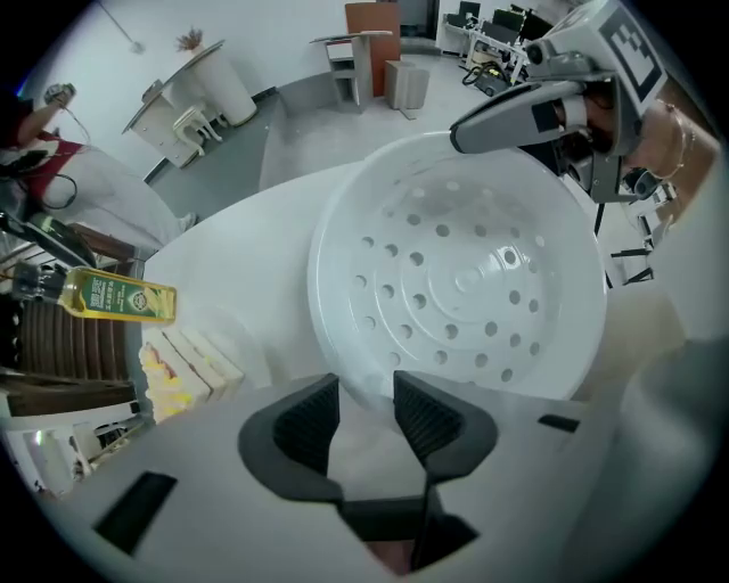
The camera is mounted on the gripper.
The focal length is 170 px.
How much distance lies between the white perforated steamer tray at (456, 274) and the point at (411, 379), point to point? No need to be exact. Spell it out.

nine centimetres

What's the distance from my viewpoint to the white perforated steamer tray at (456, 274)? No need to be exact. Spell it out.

thirteen centimetres

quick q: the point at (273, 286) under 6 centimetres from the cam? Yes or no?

no

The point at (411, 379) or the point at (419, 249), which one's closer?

the point at (411, 379)

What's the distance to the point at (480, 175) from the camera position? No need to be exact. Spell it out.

twelve centimetres

